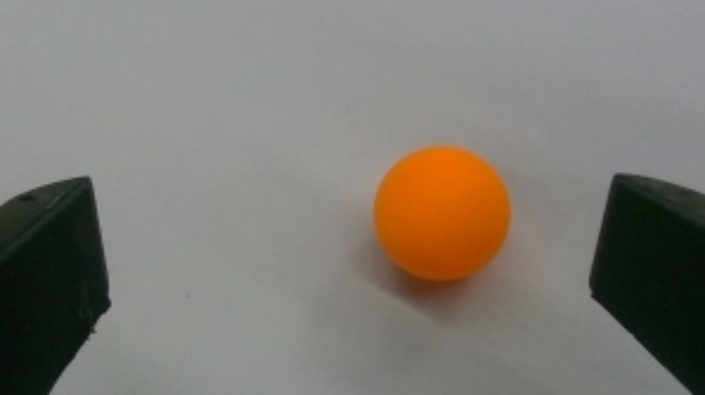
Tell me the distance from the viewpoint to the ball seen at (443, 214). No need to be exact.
Roughly 0.14m.
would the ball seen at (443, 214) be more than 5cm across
nope
